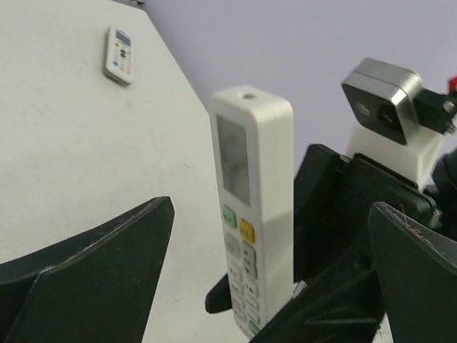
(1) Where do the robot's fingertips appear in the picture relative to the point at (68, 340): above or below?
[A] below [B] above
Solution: B
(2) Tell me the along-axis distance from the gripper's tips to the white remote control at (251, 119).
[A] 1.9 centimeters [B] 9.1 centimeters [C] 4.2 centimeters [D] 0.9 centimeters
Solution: A
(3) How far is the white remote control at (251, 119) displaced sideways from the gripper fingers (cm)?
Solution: 0.7 centimeters to the left
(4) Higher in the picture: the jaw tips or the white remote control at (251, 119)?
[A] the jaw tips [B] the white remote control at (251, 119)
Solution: B
